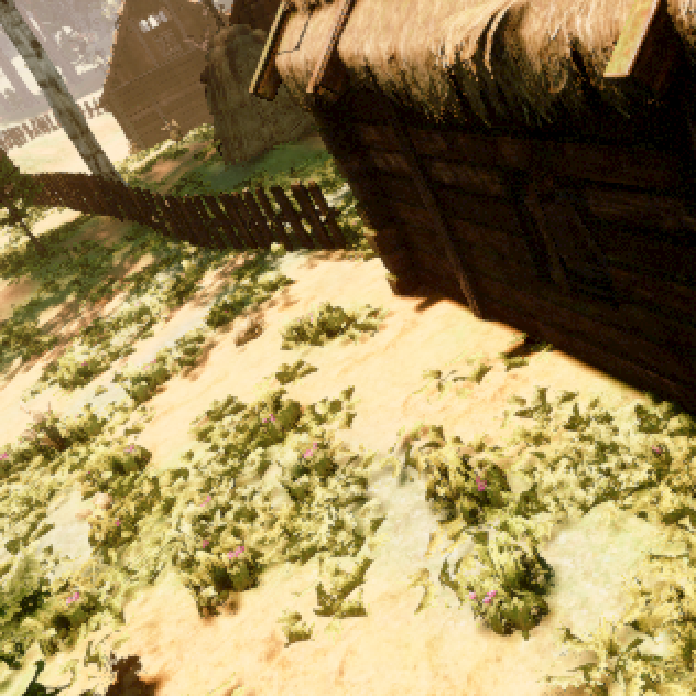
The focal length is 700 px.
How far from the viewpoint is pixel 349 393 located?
8460mm

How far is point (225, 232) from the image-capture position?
1488 cm

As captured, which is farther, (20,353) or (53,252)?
(53,252)

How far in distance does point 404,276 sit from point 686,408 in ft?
15.3

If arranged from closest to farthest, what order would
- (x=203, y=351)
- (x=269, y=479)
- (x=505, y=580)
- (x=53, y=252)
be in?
(x=505, y=580) < (x=269, y=479) < (x=203, y=351) < (x=53, y=252)

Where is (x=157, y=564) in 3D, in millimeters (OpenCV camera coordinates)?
(-1914, 2201, 7447)

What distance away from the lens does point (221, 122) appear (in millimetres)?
18895

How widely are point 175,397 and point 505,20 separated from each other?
7.65m

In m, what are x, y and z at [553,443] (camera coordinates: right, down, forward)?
(1.87, 0.86, 6.28)

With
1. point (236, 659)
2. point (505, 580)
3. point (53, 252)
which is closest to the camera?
point (505, 580)

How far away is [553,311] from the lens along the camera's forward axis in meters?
6.89

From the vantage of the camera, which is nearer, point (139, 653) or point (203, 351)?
point (139, 653)

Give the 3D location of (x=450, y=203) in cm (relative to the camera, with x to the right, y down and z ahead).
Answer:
(113, -157, 750)

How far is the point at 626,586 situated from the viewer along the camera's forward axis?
15.9 feet

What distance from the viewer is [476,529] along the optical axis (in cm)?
587

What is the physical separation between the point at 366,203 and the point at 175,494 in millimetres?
4328

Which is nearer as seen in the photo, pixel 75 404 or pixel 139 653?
pixel 139 653

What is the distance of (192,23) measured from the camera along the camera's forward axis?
3685cm

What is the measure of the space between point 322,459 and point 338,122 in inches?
165

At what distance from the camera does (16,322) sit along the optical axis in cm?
1705

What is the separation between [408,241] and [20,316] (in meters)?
11.7

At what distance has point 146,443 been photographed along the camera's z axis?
9.80 metres

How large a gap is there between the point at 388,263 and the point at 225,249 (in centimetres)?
645
